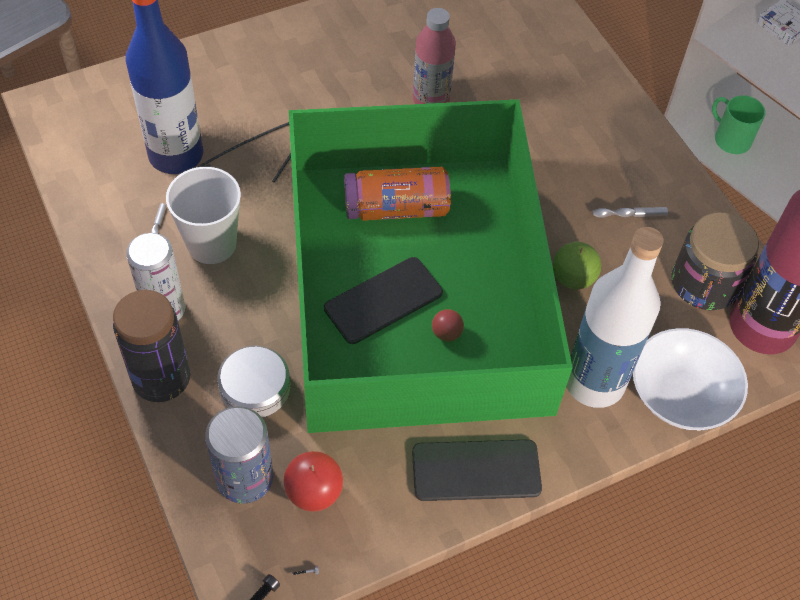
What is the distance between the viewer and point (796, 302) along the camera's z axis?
53.01 inches

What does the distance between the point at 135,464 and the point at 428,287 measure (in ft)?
2.953

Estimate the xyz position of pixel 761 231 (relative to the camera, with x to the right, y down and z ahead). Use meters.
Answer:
(0.773, -0.147, 2.467)

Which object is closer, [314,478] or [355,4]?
[314,478]

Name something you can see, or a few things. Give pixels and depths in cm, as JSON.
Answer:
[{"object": "jar", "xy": [397, 193], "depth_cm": 148.7}]

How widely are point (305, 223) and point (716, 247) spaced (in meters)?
0.527

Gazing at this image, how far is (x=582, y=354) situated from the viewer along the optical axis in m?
1.331

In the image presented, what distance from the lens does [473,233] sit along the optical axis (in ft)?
5.017

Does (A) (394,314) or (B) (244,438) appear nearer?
(B) (244,438)

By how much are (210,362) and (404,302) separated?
0.253 m

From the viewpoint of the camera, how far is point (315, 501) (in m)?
1.275

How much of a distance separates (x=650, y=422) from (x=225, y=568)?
530 mm

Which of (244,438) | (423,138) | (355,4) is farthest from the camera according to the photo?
(355,4)

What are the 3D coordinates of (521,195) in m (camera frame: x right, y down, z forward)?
(0.158, -0.136, 1.499)

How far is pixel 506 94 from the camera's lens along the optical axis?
5.470ft

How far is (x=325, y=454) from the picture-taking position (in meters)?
1.301

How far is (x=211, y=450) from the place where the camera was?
4.012 ft

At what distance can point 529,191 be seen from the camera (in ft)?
4.741
